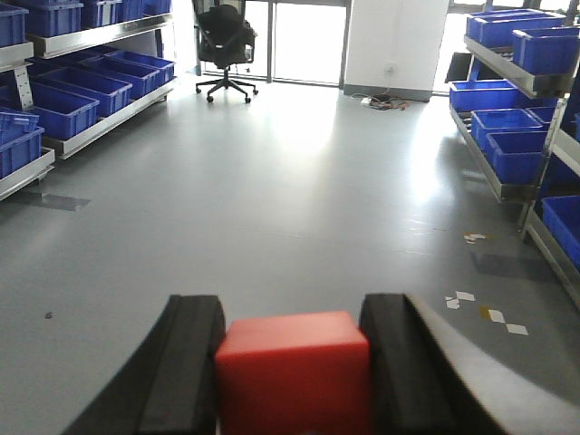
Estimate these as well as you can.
Point x=53, y=142 is at a depth of 244 centimetres.
Point x=111, y=124 is at a depth of 291 centimetres.
Point x=450, y=172 is at a depth of 296 centimetres.
Point x=47, y=159 is at a depth of 231 centimetres.
Point x=421, y=130 is at a depth of 375 centimetres.
